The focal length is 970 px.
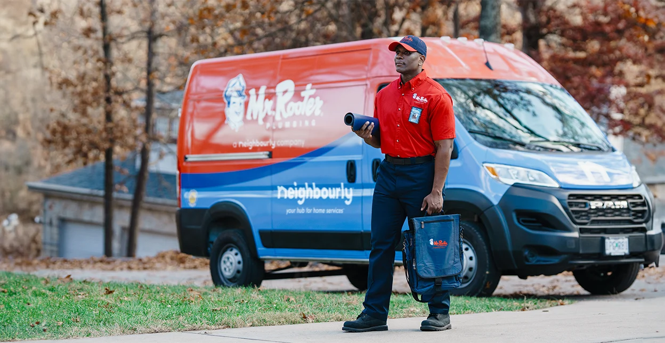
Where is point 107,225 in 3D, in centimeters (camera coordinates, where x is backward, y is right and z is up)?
(-2656, -616, -146)

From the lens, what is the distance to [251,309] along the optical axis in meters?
7.33

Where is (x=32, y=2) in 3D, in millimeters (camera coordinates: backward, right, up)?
(-35969, -11117, 6244)

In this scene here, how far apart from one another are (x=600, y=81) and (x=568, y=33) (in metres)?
1.41

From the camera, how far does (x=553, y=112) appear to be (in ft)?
32.6

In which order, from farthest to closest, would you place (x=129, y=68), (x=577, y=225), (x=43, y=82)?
1. (x=43, y=82)
2. (x=129, y=68)
3. (x=577, y=225)

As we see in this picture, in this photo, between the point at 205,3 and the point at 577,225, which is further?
the point at 205,3

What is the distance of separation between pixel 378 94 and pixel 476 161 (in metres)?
2.73

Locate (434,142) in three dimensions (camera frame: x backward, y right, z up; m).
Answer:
(-6.44, 0.67, 0.19)

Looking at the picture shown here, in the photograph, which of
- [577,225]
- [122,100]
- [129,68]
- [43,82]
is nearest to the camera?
[577,225]

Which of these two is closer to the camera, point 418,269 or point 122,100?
point 418,269

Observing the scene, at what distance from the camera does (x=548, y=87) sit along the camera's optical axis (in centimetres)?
1036

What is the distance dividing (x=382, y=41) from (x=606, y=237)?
116 inches

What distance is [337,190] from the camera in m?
10.1

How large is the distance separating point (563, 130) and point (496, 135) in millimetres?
805

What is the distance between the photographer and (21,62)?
1949 inches

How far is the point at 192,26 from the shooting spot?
23.9 metres

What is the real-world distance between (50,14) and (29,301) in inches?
694

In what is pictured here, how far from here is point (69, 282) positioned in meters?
10.4

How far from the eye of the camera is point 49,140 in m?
25.5

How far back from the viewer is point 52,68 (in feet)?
86.0

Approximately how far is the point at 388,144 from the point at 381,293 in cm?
100

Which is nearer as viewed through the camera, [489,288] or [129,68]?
[489,288]
